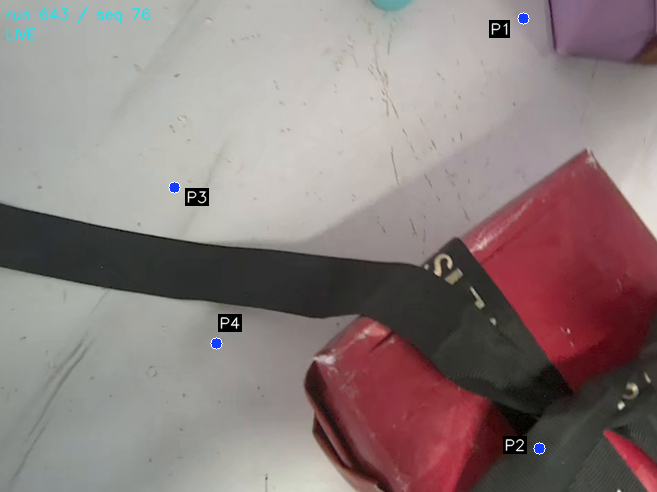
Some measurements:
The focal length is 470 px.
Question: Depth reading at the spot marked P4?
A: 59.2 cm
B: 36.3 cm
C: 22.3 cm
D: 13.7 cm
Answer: C

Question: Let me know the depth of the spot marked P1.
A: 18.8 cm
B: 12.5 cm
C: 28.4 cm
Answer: C

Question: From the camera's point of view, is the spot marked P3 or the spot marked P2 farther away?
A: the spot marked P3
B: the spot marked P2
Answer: A

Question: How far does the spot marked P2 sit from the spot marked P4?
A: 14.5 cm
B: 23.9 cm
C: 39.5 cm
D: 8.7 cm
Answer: A

